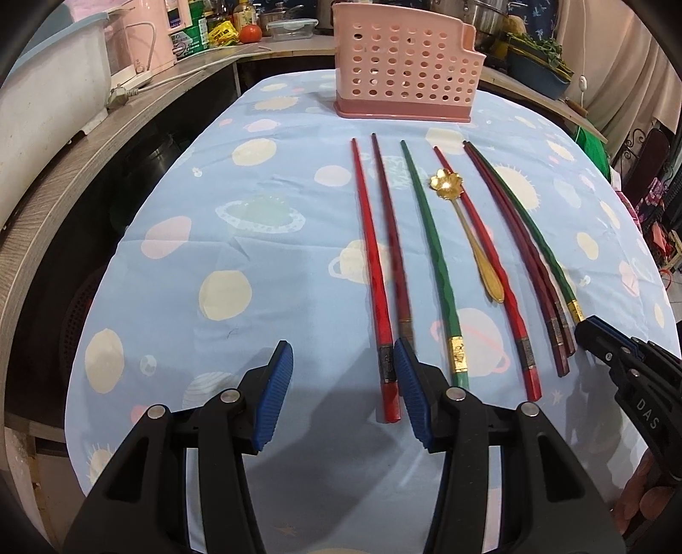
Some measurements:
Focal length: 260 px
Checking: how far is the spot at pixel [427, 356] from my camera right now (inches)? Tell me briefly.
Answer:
That's 5 inches.
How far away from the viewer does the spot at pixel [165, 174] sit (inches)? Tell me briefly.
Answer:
Its depth is about 9 inches.
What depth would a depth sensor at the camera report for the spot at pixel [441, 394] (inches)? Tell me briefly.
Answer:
It's roughly 3 inches from the lens.
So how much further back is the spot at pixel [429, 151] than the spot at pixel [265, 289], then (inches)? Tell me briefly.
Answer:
Around 3 inches, I think.
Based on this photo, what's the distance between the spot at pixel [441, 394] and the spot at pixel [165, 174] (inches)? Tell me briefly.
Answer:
12 inches or so.
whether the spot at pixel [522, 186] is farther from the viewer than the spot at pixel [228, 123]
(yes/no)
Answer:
no
